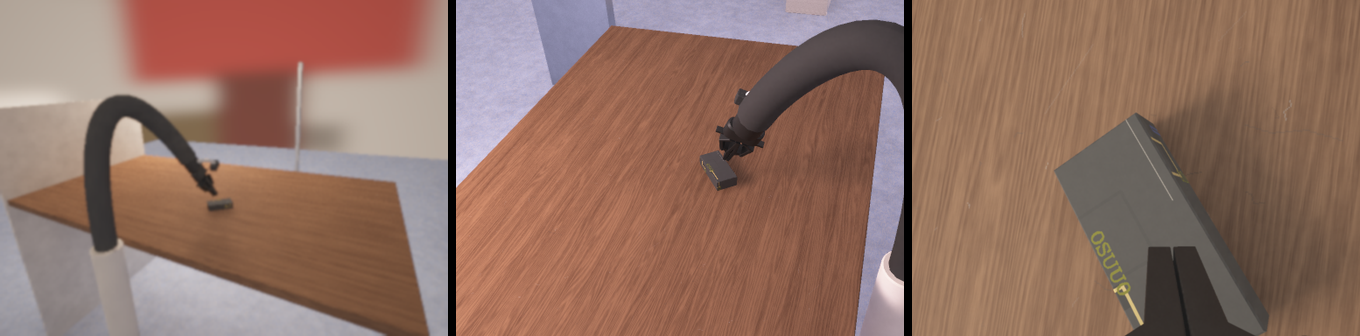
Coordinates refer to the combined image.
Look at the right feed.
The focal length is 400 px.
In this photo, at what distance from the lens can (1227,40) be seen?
0.591 ft

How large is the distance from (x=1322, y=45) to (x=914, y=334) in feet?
0.84

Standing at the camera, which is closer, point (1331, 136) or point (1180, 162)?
point (1331, 136)

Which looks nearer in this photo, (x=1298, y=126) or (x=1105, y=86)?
(x=1298, y=126)

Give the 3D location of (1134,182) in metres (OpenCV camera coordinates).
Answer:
(0.000, 0.006, 0.162)

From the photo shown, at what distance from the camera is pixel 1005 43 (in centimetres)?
22.4

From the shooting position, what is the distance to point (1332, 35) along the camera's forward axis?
0.17 m

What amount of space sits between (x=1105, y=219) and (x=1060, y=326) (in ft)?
0.22

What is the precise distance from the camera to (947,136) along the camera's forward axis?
0.23 metres

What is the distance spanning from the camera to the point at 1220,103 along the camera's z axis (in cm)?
17.8

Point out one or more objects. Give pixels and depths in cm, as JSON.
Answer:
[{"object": "box", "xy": [1145, 212], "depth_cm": 15.9}]

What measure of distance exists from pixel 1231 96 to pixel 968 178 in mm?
149

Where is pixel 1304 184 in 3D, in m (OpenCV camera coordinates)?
(0.069, 0.007, 0.163)

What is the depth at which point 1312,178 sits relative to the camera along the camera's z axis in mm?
162

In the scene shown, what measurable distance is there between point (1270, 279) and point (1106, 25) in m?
0.14

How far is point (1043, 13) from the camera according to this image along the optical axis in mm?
217

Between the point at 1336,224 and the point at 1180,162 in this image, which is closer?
the point at 1336,224

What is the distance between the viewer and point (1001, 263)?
0.21 m
